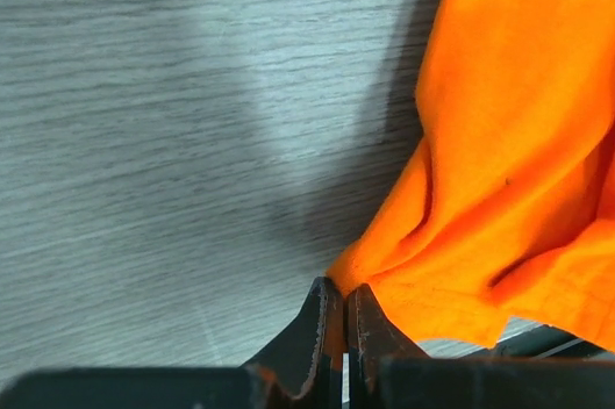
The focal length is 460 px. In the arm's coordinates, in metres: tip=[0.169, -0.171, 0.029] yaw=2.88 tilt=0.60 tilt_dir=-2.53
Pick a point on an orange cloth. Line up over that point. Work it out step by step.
Orange cloth: at (570, 102)
Spot straight below the gripper: (323, 264)
Error right in the image ~ 0.091 m
Error up in the image ~ 0.054 m
Image right, in the arm's axes = (cos(yaw), sin(yaw)) = (cos(2.88), sin(2.88)) = (-0.966, 0.259)
Image up, in the arm's axes = (-sin(yaw), cos(yaw)) = (-0.259, -0.966)
Move = error right * image right + error up * image up = 0.091 * (-0.966, 0.259) + 0.054 * (-0.259, -0.966) = (-0.102, -0.029) m
Target = tip + move = (0.169, -0.171) + (-0.102, -0.029) = (0.067, -0.200) m
Distance to move = sqrt((-0.102)**2 + (-0.029)**2) = 0.106 m
Lined up already (within 0.02 m)? 0.106 >= 0.02, so no
